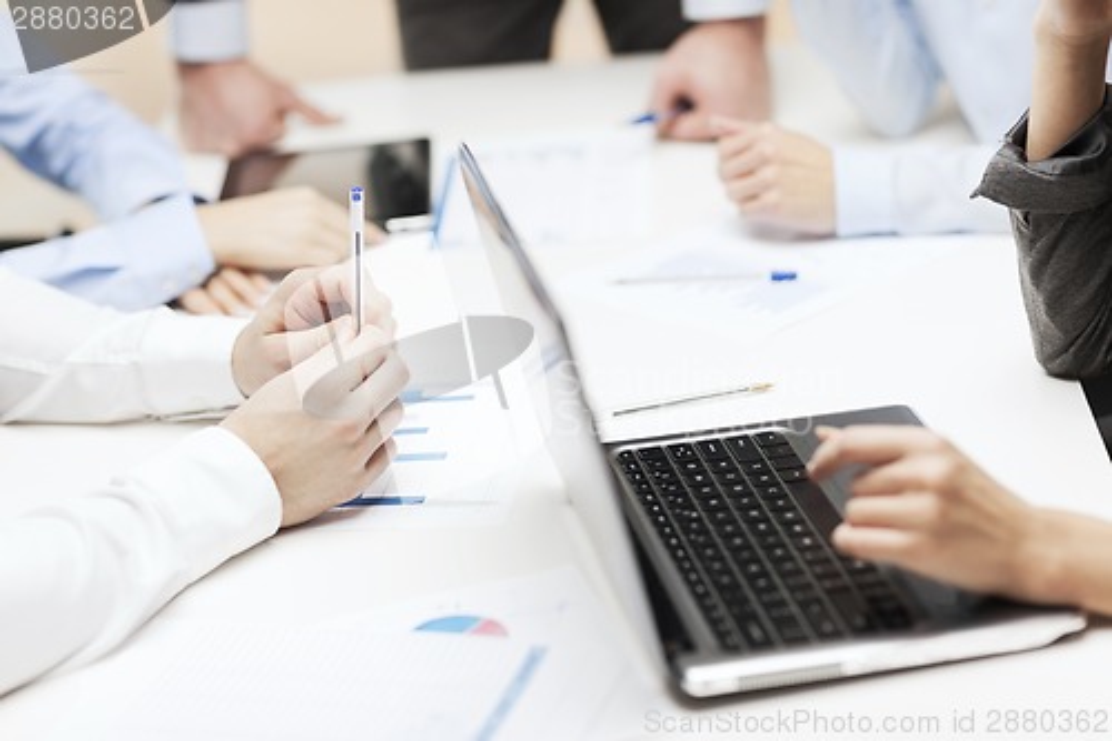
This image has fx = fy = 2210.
Can you see whether the tablet device or the laptop is farther from the camera?
A. the tablet device
B. the laptop
A
Next, the distance between the pen at x=715, y=277 and the laptop at x=739, y=532.
A. 0.45 m
B. 0.81 m
C. 0.25 m
D. 0.14 m
A
Let me know the depth of the paper document at x=301, y=684.
A. 2.92 m
B. 4.62 m
C. 1.85 m
D. 1.17 m
D
distance camera the laptop keyboard
A. 0.50 m
B. 0.77 m
C. 1.87 m
D. 1.20 m
D
What depth would a depth sensor at the camera report for the pen at x=715, y=277?
A. 3.26 m
B. 6.51 m
C. 1.63 m
D. 0.81 m
C
For my depth test, please say which of the spot at pixel x=710, y=510 and the spot at pixel x=85, y=419 is the farther object.
A. the spot at pixel x=710, y=510
B. the spot at pixel x=85, y=419
B
I'd like to know the distance between the paper document at x=301, y=684 and the spot at pixel x=405, y=415.
A. 0.23 m
B. 0.11 m
C. 0.05 m
A
